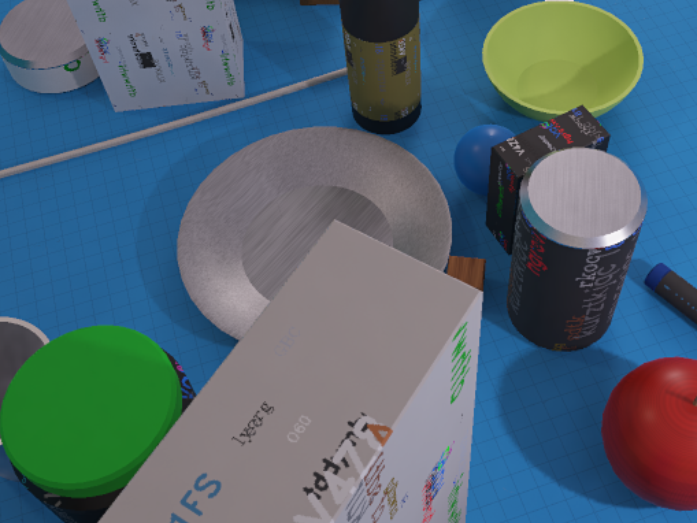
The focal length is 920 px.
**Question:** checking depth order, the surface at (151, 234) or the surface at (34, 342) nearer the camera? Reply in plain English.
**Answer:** In the comparison between the surface at (151, 234) and the surface at (34, 342), the closer to the camera is the surface at (34, 342).

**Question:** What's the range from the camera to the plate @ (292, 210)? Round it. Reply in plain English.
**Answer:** The plate @ (292, 210) is at a depth of 63 centimetres.

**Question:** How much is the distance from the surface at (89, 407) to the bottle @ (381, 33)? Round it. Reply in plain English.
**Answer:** The real-world distance between the surface at (89, 407) and the bottle @ (381, 33) is approximately 30 centimetres.

